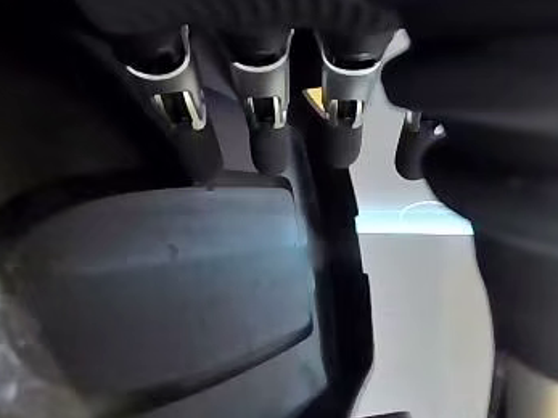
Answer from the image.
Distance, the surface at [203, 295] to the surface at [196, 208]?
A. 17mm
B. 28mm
B. 28mm

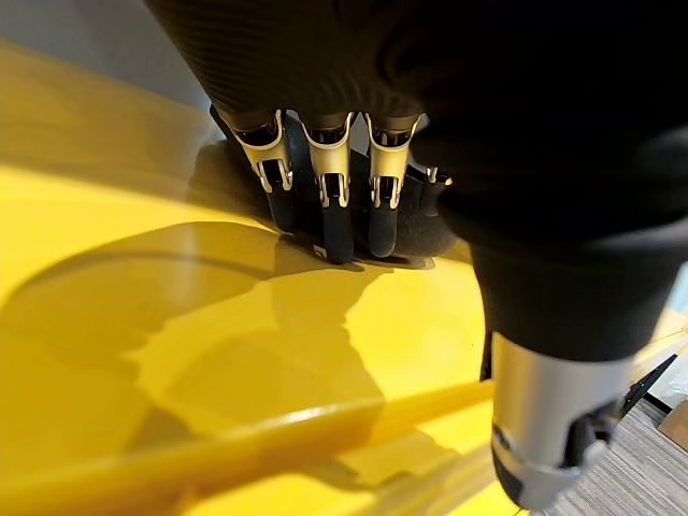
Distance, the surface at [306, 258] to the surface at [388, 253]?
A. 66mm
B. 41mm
B. 41mm

